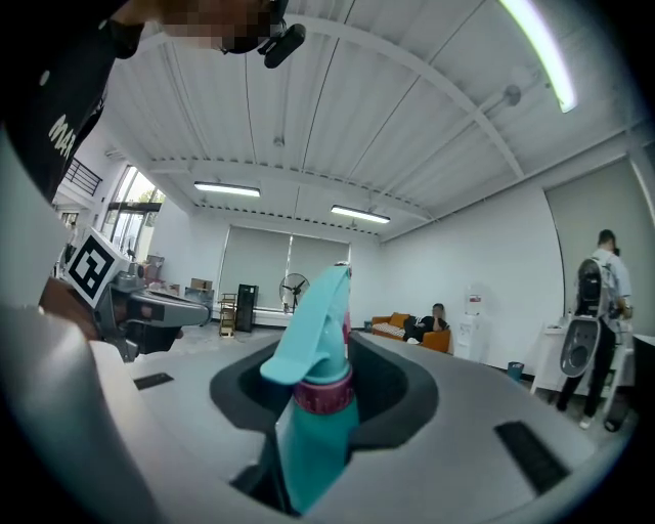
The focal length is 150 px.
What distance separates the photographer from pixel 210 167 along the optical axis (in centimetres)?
178.9

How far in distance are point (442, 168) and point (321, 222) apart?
2.956 meters

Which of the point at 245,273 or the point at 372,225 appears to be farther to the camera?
the point at 372,225

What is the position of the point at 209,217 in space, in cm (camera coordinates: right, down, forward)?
(-314.6, -111.2, 341.6)

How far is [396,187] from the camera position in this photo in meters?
2.277

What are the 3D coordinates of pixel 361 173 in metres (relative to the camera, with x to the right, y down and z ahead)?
(0.493, -1.269, 2.075)

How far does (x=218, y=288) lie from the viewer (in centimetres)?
327.9

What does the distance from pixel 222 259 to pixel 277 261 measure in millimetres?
1417

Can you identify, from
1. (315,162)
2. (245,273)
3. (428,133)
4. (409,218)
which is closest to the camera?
(428,133)

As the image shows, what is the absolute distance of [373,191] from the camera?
243.6cm

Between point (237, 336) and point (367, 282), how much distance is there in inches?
135.03

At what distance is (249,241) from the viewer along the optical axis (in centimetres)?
373.0

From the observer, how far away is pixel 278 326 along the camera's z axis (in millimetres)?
3379

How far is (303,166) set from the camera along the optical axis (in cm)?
202.2

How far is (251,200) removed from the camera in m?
3.001

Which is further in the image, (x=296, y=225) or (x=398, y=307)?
(x=296, y=225)

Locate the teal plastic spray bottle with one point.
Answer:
[315,413]

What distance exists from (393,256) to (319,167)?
9.757 ft
